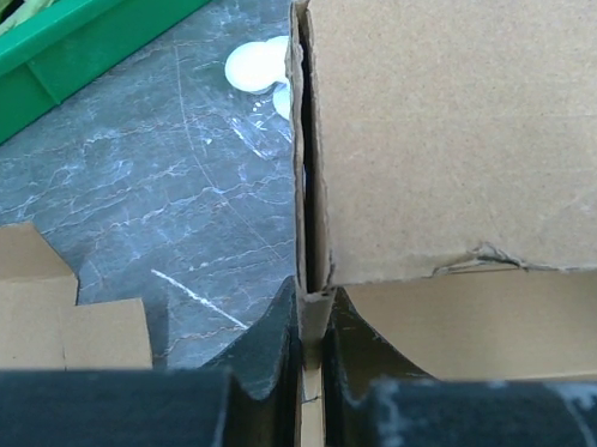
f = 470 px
[request] Report the depth value at the spot at pixel (409, 60). Roughly is fine.
[reply] approx. 9 cm
[request] How much distance lies between the spot at pixel (132, 65) and the spot at pixel (567, 355), point to point? Roughly is fine.
[reply] approx. 31 cm
[request] The spot at pixel (337, 136) and the spot at pixel (204, 1): how much farther off is the second one? Roughly is fine.
[reply] approx. 25 cm
[request] What's the camera's distance to the spot at pixel (132, 65)? Roughly is fine.
[reply] approx. 31 cm
[request] How far do you reckon the spot at pixel (204, 1) is from the spot at pixel (409, 60)? Roughly is fine.
[reply] approx. 28 cm
[request] please estimate depth for the spot at pixel (439, 294)
Roughly is fine.
[reply] approx. 24 cm
